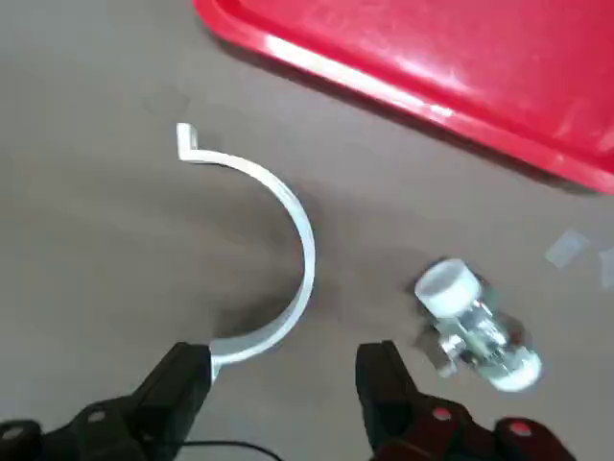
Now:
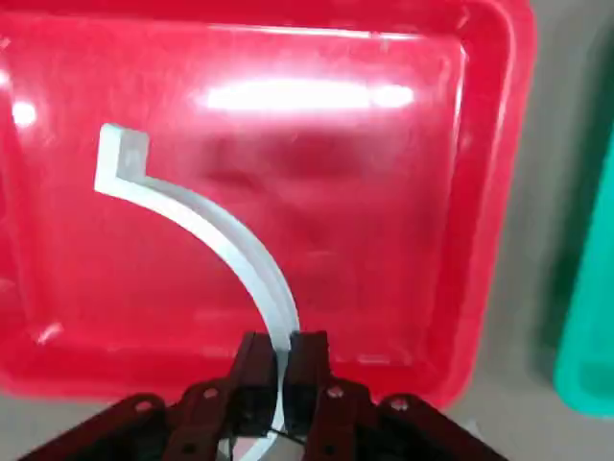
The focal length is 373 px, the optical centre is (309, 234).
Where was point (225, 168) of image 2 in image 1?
out of view
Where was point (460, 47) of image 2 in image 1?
out of view
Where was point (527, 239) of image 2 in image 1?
out of view
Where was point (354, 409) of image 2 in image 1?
on the gripper
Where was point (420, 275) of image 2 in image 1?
out of view
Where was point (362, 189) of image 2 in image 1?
out of view
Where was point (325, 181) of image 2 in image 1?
out of view
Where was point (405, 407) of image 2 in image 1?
on the gripper
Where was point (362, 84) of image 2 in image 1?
out of view
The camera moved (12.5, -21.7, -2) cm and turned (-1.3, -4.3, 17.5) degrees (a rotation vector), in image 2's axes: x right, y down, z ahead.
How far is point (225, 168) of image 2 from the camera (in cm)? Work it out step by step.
Same point in image 1: out of view, so can't triangulate
Depth ≈ 23.5 cm
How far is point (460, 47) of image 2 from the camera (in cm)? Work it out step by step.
Same point in image 1: out of view, so can't triangulate
Depth ≈ 21.2 cm
